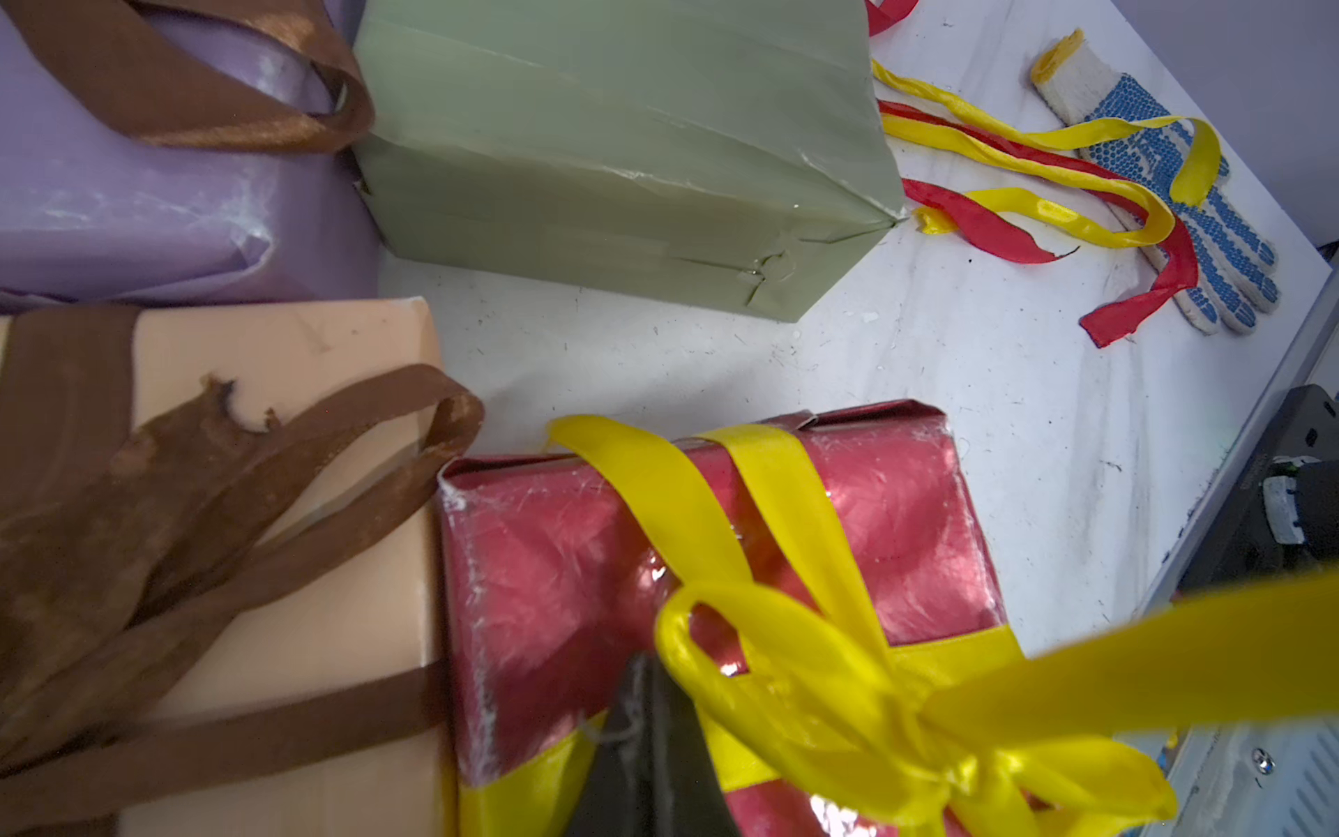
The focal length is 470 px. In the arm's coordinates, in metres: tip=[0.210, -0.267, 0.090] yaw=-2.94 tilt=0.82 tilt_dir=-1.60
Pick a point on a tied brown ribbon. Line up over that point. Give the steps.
Tied brown ribbon: pixel (150, 91)
Spot straight below the gripper: (659, 678)
Offset right in the image ~ -0.105 m
Offset up in the image ~ 0.101 m
Image right, in the arm's axes = (cos(yaw), sin(yaw)) = (cos(-2.94), sin(-2.94)) = (-0.980, -0.200)
Image up, in the arm's axes = (-sin(yaw), cos(yaw)) = (0.200, -0.980)
Move = offset right * image right + offset up * image up = -0.105 * (-0.980, -0.200) + 0.101 * (0.200, -0.980) = (0.123, -0.078) m
Goal = tip + move = (0.210, -0.267) + (0.123, -0.078) = (0.333, -0.345) m
Distance to move = sqrt(0.123**2 + (-0.078)**2) = 0.146 m
Already lined up (within 0.02 m)? 0.146 >= 0.02, so no
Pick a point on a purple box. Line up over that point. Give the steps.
Purple box: pixel (137, 222)
Spot straight below the gripper: (659, 678)
Offset right in the image ~ -0.105 m
Offset up in the image ~ 0.079 m
Image right, in the arm's axes = (cos(yaw), sin(yaw)) = (cos(-2.94), sin(-2.94)) = (-0.980, -0.200)
Image up, in the arm's axes = (-sin(yaw), cos(yaw)) = (0.200, -0.980)
Move = offset right * image right + offset up * image up = -0.105 * (-0.980, -0.200) + 0.079 * (0.200, -0.980) = (0.119, -0.056) m
Goal = tip + move = (0.210, -0.267) + (0.119, -0.056) = (0.329, -0.323) m
Distance to move = sqrt(0.119**2 + (-0.056)**2) = 0.132 m
Already lined up (within 0.02 m)? 0.132 >= 0.02, so no
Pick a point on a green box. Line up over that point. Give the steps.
Green box: pixel (634, 146)
Spot straight below the gripper: (659, 678)
Offset right in the image ~ -0.006 m
Offset up in the image ~ 0.131 m
Image right, in the arm's axes = (cos(yaw), sin(yaw)) = (cos(-2.94), sin(-2.94)) = (-0.980, -0.200)
Image up, in the arm's axes = (-sin(yaw), cos(yaw)) = (0.200, -0.980)
Move = offset right * image right + offset up * image up = -0.006 * (-0.980, -0.200) + 0.131 * (0.200, -0.980) = (0.032, -0.127) m
Goal = tip + move = (0.210, -0.267) + (0.032, -0.127) = (0.242, -0.394) m
Distance to move = sqrt(0.032**2 + (-0.127)**2) = 0.131 m
Already lined up (within 0.02 m)? 0.131 >= 0.02, so no
